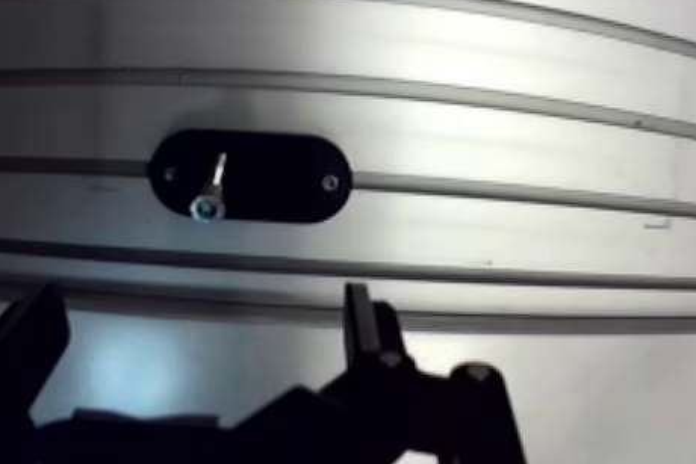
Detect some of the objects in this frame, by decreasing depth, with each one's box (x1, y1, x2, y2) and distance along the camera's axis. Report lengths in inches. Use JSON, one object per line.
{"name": "black oval plate", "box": [148, 130, 353, 224], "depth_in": 11.5}
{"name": "silver metal bolt", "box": [189, 153, 227, 224], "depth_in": 10.1}

